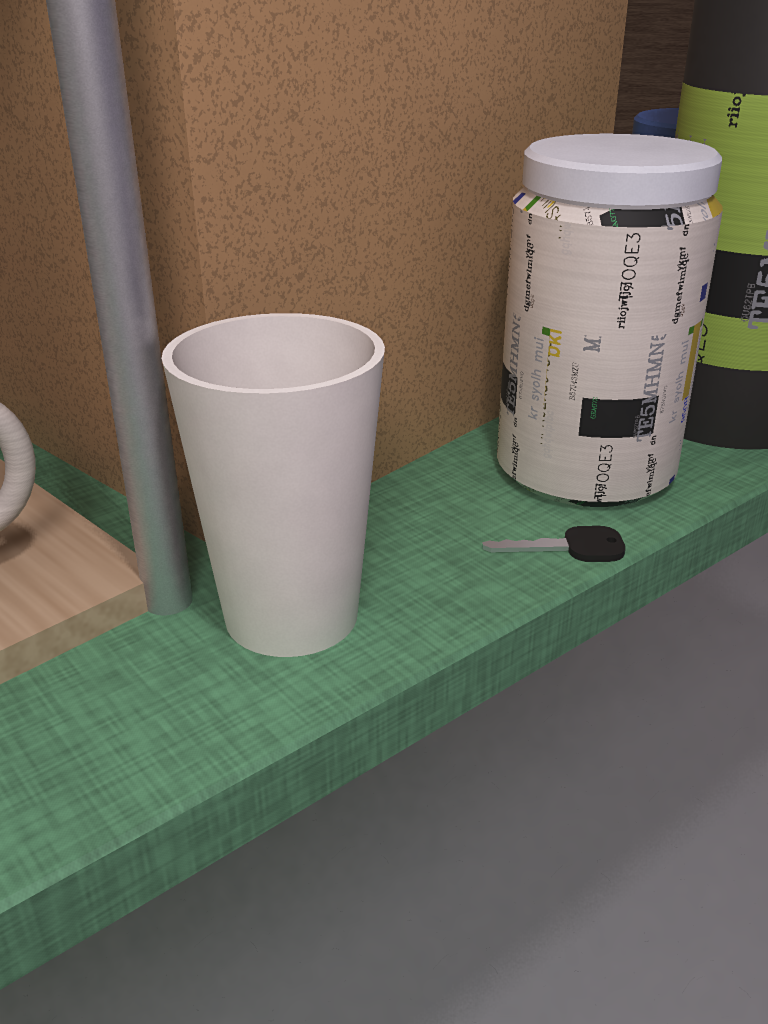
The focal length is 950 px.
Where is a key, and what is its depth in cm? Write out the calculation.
Location: (573, 542)
Opposite edges: (482, 544), (624, 544)
Apparent size = 624 - 482 = 142 px
True size ≈ 5.6 cm
Depth = focal length × true size / apparent size = 950 × 5.6 / 142 = 37.5 cm
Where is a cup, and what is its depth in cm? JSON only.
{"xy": [280, 468], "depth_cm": 27.6}
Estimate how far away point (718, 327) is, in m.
0.430
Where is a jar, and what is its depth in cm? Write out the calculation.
Location: (605, 313)
Opposite edges: (598, 506), (622, 134)
Apparent size = √((622 - 598)² + (506 - 134)²) = 373 px
True size ≈ 15.2 cm
Depth = focal length × true size / apparent size = 950 × 15.2 / 373 = 38.7 cm
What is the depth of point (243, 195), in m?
0.319
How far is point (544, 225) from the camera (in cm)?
35.5
